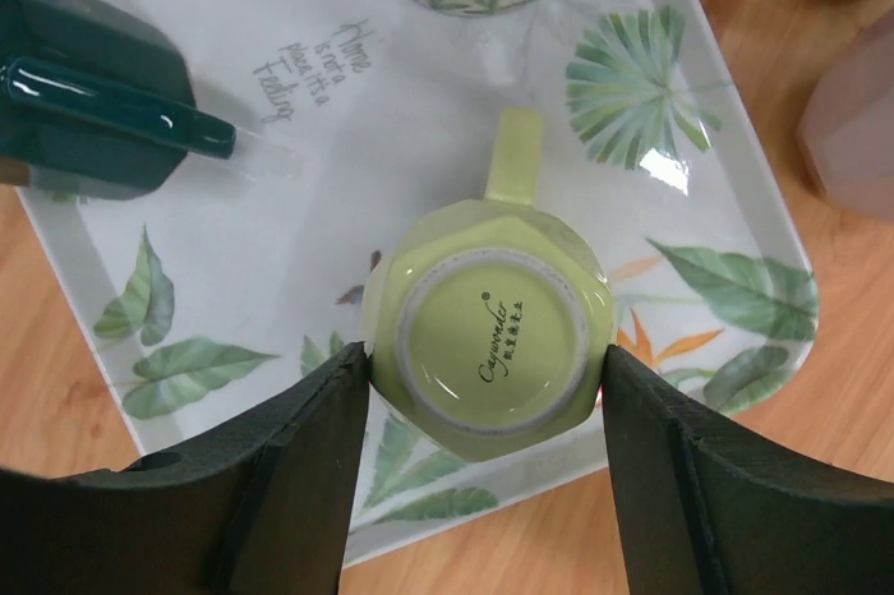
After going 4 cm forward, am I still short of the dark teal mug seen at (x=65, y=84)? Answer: Yes
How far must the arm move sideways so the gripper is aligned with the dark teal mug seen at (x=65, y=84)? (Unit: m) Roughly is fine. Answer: left by 0.14
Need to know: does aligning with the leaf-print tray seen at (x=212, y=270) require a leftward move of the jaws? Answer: Yes
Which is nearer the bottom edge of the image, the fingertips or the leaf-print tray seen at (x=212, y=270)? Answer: The fingertips
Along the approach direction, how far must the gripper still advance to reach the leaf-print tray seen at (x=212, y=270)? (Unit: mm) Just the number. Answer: 92
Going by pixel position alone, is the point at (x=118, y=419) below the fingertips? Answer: Yes
